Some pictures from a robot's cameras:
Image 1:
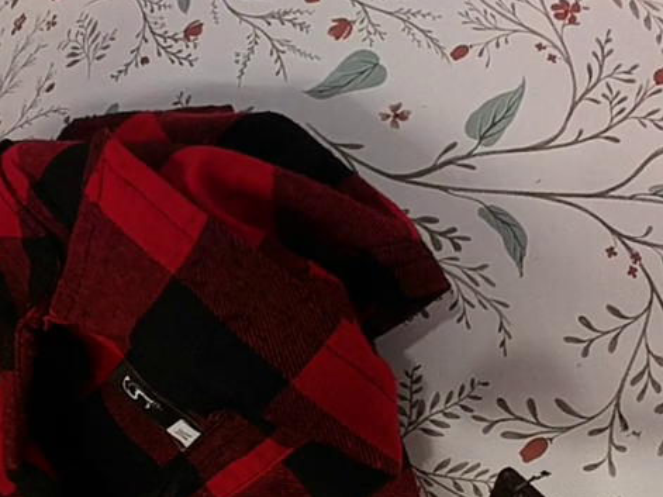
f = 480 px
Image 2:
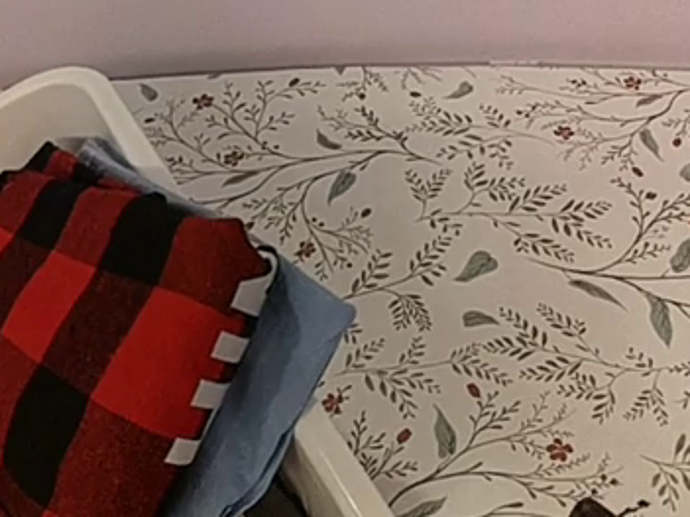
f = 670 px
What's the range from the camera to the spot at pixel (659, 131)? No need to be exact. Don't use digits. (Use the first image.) fifteen centimetres
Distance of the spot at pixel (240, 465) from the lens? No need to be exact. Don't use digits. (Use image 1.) fourteen centimetres
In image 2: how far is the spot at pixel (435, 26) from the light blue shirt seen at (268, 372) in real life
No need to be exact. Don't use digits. forty-one centimetres
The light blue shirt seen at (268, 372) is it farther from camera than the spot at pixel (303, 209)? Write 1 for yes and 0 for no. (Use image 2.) 0
